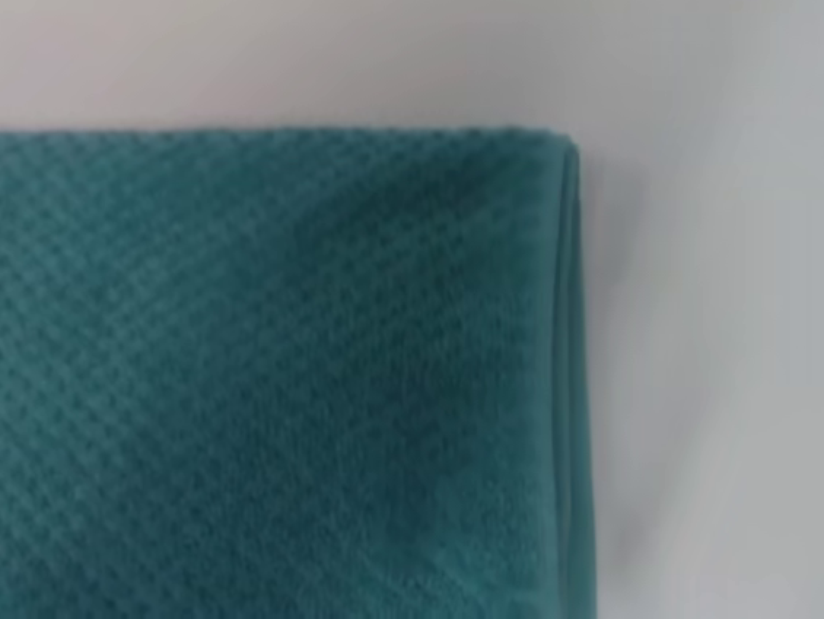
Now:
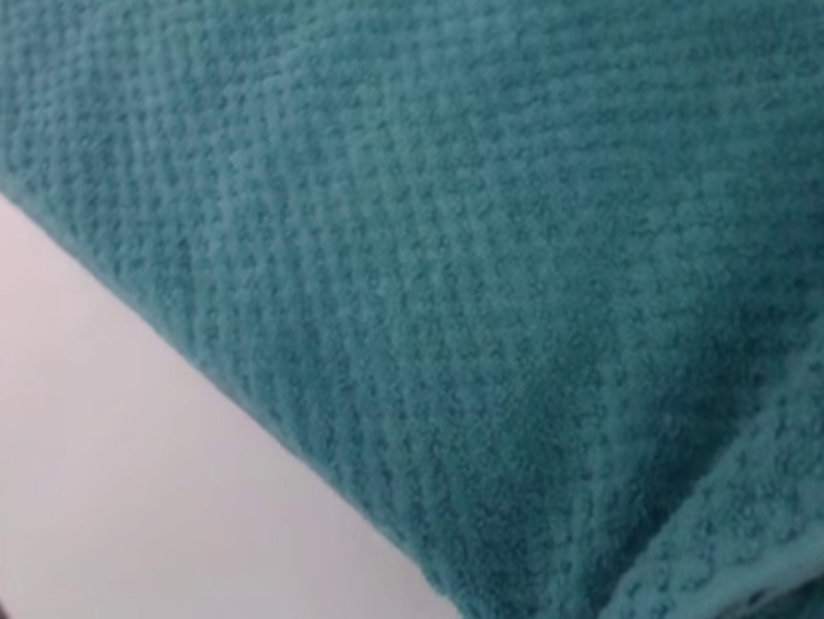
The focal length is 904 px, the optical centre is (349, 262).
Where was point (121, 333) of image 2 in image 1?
out of view
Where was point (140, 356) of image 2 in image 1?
out of view
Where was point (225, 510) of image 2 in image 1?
out of view
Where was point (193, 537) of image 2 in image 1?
out of view
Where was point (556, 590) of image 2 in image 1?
out of view
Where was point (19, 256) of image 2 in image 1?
out of view
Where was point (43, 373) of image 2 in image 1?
out of view
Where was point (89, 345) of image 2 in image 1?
out of view
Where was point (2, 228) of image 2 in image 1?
out of view
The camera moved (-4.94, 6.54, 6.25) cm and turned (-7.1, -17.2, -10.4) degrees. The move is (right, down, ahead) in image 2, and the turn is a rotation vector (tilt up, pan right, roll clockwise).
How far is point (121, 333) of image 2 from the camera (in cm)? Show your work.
In image 1: out of view, so can't triangulate
Depth by eye ≈ 27.2 cm
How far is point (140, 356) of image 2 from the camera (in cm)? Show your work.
In image 1: out of view, so can't triangulate
Depth by eye ≈ 27.0 cm
